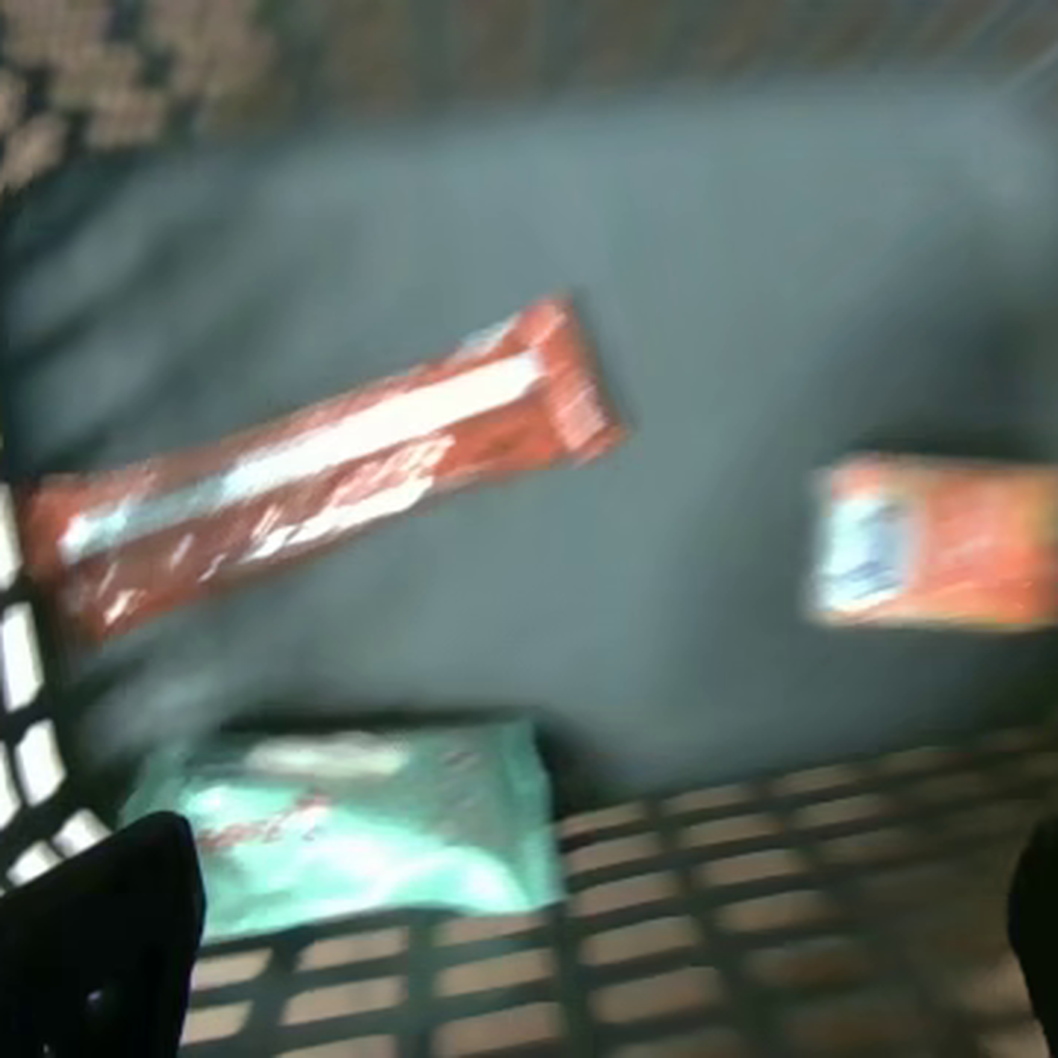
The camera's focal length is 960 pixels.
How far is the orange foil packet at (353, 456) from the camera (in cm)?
29.9
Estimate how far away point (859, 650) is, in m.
0.332
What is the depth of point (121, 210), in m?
0.299
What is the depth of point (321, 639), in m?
0.312
